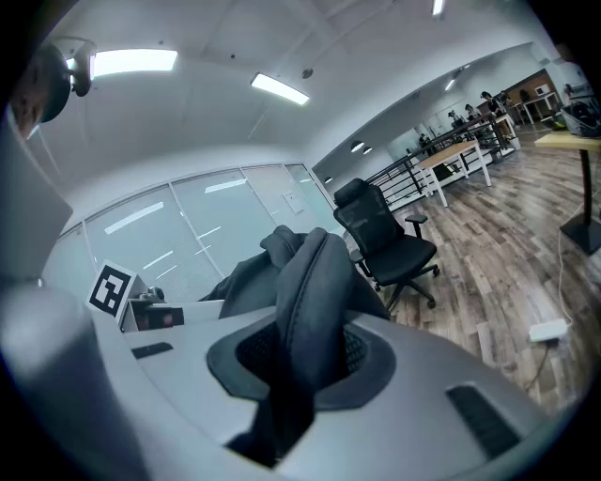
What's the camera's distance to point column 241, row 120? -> About 1.944 metres.
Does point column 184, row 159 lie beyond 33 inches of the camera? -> yes
